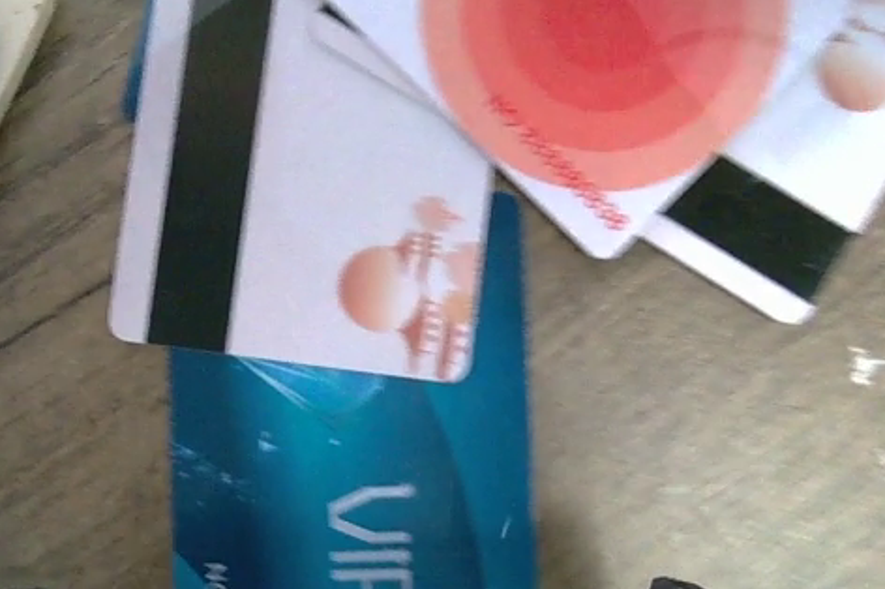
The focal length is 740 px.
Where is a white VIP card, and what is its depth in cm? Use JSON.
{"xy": [306, 207], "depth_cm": 11.1}
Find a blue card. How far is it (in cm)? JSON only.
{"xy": [357, 548], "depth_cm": 10.9}
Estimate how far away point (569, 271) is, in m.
0.110
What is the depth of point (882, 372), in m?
0.108
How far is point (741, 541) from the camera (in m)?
0.108
